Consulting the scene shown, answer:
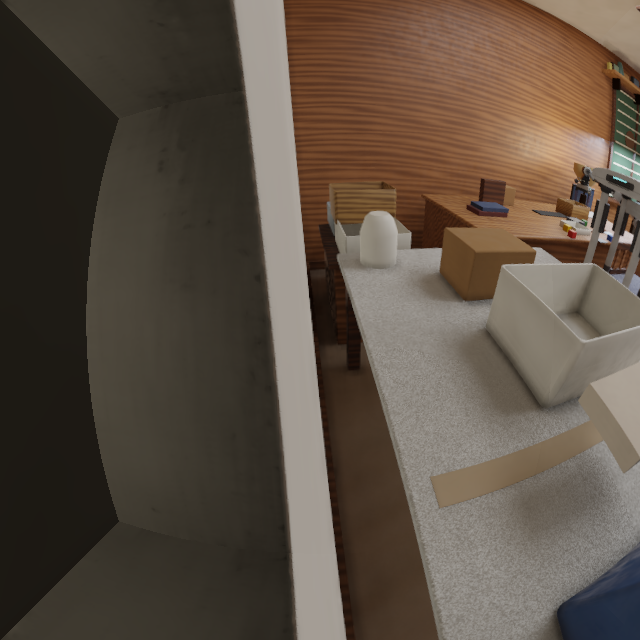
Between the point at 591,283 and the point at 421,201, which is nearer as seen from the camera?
the point at 591,283

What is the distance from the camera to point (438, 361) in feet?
2.488

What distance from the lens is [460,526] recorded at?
15.94 inches

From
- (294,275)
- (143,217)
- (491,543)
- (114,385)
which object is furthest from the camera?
(491,543)

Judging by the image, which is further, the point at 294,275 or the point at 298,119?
the point at 298,119

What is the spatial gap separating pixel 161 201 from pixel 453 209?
2.121 meters

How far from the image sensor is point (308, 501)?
32 mm

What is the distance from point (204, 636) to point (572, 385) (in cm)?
81.7

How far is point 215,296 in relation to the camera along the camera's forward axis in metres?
0.251

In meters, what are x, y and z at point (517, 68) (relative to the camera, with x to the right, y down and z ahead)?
(1.892, -2.409, 1.658)

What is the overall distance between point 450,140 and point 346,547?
2983 millimetres

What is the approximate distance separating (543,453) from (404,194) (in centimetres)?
245.4

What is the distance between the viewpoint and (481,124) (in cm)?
204.9

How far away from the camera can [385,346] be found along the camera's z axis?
2.708 feet

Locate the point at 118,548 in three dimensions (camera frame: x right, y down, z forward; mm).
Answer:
(-76, 87, 70)

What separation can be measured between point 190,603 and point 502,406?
28.64 inches

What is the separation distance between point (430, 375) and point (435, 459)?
0.243 m

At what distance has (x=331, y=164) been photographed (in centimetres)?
226.8

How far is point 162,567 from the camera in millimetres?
91

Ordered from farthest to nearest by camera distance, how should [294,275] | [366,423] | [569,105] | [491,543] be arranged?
[569,105] > [366,423] > [491,543] > [294,275]

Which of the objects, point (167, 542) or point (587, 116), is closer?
point (167, 542)

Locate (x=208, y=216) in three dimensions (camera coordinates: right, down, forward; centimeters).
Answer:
(-9.9, -9.2, 24.1)

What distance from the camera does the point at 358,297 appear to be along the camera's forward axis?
1.045 m
